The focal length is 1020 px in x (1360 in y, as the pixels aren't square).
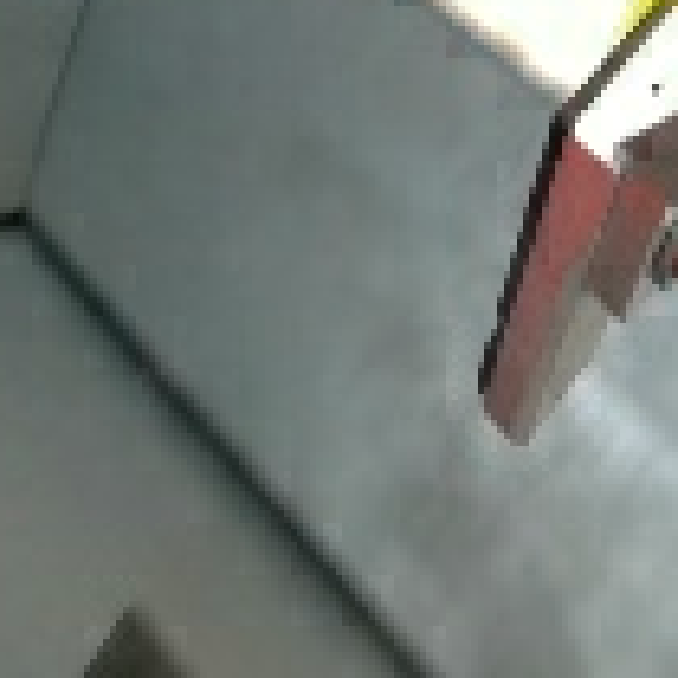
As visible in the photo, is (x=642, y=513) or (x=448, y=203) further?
(x=448, y=203)

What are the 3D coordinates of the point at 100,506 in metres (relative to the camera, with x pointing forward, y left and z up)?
(0.395, 0.095, -0.050)

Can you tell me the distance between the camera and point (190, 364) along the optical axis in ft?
1.510

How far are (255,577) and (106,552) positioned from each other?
6.3 cm

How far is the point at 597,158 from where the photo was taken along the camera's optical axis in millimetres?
110

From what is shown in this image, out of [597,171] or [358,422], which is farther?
[358,422]

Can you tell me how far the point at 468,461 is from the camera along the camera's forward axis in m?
0.433

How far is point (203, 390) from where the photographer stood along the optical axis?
0.455 metres

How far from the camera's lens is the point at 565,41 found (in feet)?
1.984

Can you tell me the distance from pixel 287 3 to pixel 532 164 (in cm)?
14.4

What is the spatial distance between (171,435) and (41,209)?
0.122m

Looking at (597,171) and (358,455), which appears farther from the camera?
(358,455)

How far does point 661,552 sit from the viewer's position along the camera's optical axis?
1.358 feet

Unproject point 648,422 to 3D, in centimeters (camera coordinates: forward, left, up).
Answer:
(43.3, -12.6, -2.6)

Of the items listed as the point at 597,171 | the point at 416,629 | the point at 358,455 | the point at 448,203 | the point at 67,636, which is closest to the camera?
the point at 597,171

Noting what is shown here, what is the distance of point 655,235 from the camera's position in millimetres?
113

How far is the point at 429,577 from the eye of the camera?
0.417 metres

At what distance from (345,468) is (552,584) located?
90mm

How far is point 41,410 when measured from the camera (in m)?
0.418

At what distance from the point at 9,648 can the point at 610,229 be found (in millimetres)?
271

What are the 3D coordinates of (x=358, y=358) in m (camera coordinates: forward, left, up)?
(0.454, -0.008, -0.006)

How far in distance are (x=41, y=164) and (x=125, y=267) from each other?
0.071m

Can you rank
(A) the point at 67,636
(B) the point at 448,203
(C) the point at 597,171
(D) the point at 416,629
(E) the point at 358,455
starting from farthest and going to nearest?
(B) the point at 448,203 > (E) the point at 358,455 > (D) the point at 416,629 > (A) the point at 67,636 > (C) the point at 597,171
